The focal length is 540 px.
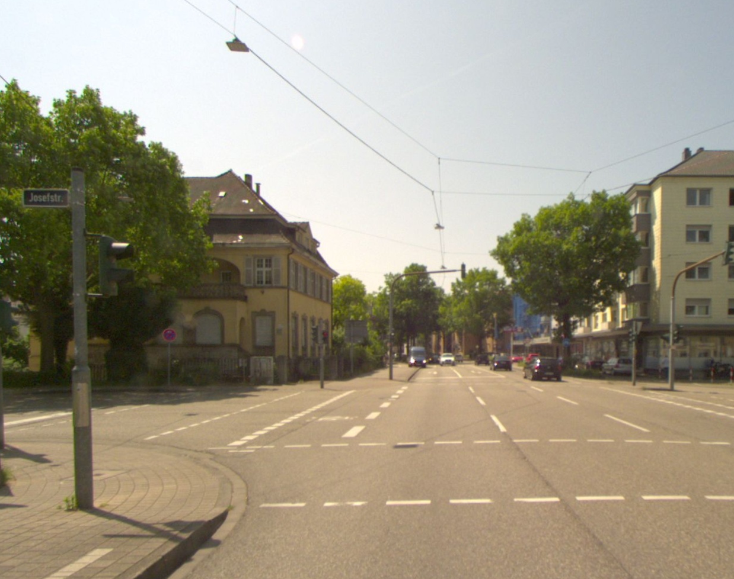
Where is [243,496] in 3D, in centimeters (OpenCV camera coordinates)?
(-158, 272, 707)

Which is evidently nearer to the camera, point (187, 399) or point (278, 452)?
point (278, 452)

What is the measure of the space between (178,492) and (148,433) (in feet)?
22.9

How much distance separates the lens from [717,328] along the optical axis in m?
37.6

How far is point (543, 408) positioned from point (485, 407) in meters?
1.83

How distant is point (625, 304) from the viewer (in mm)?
47740

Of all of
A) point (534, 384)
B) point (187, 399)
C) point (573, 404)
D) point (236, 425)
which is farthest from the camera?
point (534, 384)

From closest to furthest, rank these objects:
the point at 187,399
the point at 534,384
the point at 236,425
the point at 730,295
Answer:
the point at 236,425, the point at 187,399, the point at 534,384, the point at 730,295

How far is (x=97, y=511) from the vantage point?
649 centimetres

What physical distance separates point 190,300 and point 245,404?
58.9 ft

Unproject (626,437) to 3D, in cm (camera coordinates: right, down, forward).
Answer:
(536, 302, 1014)

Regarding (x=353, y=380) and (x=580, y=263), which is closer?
(x=353, y=380)

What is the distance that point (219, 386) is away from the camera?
28446 millimetres

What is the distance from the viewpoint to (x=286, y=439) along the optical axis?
11.8 meters

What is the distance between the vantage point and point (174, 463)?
32.1 ft

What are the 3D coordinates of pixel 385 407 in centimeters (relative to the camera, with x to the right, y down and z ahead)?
(67, 395, 1785)

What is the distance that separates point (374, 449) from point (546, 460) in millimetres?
3307

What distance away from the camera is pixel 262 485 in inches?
299

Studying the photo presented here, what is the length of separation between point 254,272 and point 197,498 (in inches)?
1241

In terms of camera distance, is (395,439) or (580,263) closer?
(395,439)

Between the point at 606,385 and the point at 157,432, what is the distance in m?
22.6

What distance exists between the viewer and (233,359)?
118 feet

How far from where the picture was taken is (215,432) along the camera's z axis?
1338cm
